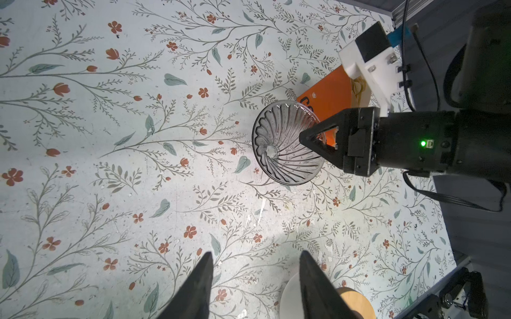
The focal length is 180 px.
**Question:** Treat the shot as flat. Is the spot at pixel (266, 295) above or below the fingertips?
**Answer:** below

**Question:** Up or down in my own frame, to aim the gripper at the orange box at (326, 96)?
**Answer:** up

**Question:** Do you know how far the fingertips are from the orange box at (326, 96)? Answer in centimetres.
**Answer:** 28.2 cm

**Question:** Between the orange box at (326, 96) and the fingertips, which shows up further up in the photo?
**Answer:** the orange box at (326, 96)

